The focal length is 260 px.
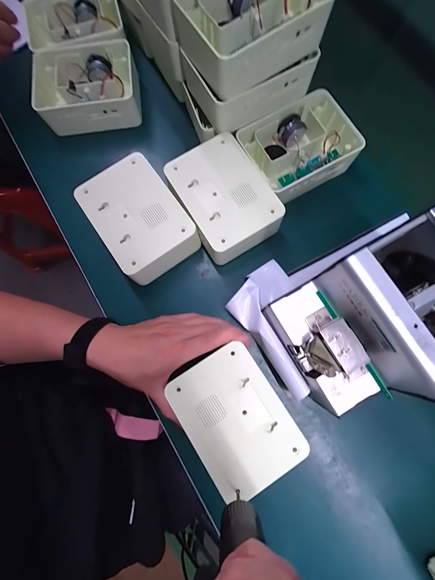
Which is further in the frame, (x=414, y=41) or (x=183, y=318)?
(x=414, y=41)

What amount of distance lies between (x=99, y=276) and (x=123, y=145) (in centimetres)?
24.7

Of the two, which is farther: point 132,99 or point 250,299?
point 132,99

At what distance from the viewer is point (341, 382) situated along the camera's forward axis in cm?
24.9

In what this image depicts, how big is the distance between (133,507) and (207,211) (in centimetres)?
41.5

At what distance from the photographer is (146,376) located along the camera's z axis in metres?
0.280

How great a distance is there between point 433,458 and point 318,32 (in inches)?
19.62

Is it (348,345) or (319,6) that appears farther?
(319,6)

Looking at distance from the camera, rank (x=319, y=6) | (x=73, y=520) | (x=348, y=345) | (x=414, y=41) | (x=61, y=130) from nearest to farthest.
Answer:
(x=348, y=345) → (x=319, y=6) → (x=73, y=520) → (x=61, y=130) → (x=414, y=41)

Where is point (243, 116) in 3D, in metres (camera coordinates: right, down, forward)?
(0.033, -0.217, 0.322)

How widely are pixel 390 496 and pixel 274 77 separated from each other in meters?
0.503

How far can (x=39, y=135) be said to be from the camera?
0.410 metres

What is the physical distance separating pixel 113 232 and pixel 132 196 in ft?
0.172

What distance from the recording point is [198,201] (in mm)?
320

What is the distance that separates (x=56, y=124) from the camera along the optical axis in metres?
0.382

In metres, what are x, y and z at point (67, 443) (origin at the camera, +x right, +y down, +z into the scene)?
(-0.214, 0.219, 0.367)

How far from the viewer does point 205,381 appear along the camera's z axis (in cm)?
28.2

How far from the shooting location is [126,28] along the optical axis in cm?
37.4

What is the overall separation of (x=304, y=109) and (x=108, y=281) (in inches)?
14.05

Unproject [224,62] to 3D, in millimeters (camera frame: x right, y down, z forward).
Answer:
(7, -228, 257)

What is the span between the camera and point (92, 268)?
335 millimetres

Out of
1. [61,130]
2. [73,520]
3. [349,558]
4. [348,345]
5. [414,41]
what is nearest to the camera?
[348,345]

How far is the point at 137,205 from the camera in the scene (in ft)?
1.030
